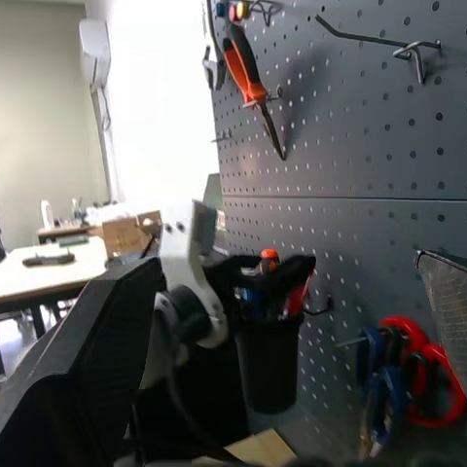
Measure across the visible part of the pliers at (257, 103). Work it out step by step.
True size ≈ 15.2 cm
Opposite edges: (227, 28), (278, 154)
Size in pixels = √((278 - 227)² + (154 - 28)²) = 136 px
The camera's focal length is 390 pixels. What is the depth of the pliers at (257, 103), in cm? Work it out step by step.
Distance from the camera = focal length × true size / size in pixels = 390 × 15.2 / 136 = 43.6 cm
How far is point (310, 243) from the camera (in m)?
0.44
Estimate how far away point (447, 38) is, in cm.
24.8
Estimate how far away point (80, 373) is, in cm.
6.3
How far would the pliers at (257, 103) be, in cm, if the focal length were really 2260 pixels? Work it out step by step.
Distance from the camera = focal length × true size / size in pixels = 2260 × 15.2 / 136 = 252.6 cm
